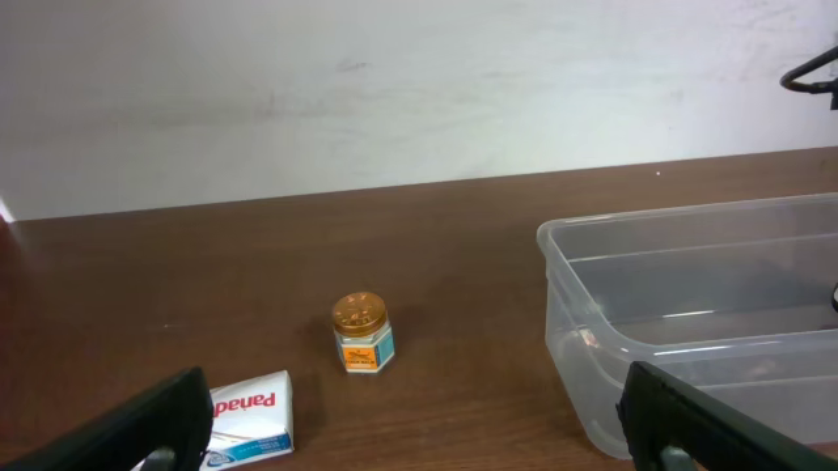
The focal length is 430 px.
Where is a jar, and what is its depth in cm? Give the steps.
Pixel: (359, 312)
Opposite edges: (354, 293), (371, 371)
Apparent size = √((371 - 354)² + (371 - 293)²) = 80 px
Physical size ≈ 5.8 cm
Distance = focal length · physical size / apparent size = 430 · 5.8 / 80 = 31.2 cm
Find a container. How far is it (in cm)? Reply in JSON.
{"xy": [690, 287], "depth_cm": 32.4}
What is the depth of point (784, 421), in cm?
22.1
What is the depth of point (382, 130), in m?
0.58
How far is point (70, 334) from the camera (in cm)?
38.1
